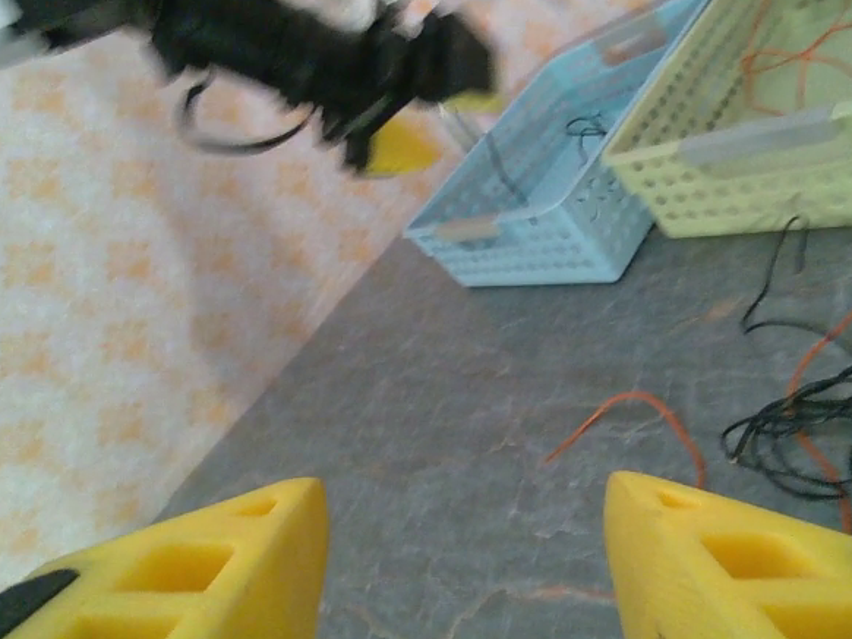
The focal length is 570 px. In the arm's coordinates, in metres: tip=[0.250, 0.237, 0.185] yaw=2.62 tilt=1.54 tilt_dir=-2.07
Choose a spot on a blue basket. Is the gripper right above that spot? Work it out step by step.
Blue basket: pixel (529, 230)
Where the gripper would land: below the image
Error right in the image ≈ -0.012 m
Error up in the image ≈ 0.312 m
Image right, in the arm's axes = (cos(yaw), sin(yaw)) = (cos(2.62), sin(2.62)) = (-0.867, 0.498)
Image up, in the arm's axes = (-sin(yaw), cos(yaw)) = (-0.498, -0.867)
Move = error right * image right + error up * image up = -0.012 * (-0.867, 0.498) + 0.312 * (-0.498, -0.867) = (-0.145, -0.276) m
New position = tip + move = (0.250, 0.237) + (-0.145, -0.276) = (0.105, -0.039) m
Distance to move = sqrt((-0.145)^2 + (-0.276)^2) = 0.312 m
Lined up (within 0.02 m)? 0.312 >= 0.02, so no
